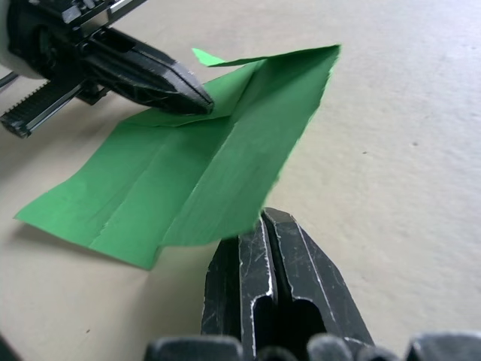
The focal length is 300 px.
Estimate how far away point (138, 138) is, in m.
0.168
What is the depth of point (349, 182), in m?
0.109
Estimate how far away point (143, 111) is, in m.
0.181
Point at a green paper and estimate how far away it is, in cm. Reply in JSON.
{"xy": [164, 183], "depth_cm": 13.9}
